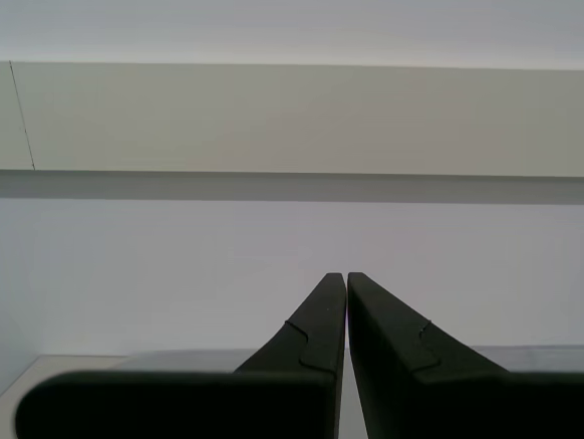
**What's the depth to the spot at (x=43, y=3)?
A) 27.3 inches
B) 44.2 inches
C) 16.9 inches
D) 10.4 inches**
C)

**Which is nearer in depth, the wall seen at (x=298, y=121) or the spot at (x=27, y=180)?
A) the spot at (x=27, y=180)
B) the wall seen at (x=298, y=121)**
B)

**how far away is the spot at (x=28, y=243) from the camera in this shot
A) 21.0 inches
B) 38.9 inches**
A)

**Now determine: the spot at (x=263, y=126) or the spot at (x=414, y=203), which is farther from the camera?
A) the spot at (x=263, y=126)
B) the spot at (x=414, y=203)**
B)

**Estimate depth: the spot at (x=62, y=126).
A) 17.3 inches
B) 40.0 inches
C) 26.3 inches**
A)

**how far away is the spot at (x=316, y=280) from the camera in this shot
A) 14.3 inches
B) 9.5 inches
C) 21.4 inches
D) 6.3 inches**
C)

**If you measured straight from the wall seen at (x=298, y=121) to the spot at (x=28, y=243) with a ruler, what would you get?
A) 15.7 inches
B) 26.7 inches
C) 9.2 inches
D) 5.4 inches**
A)

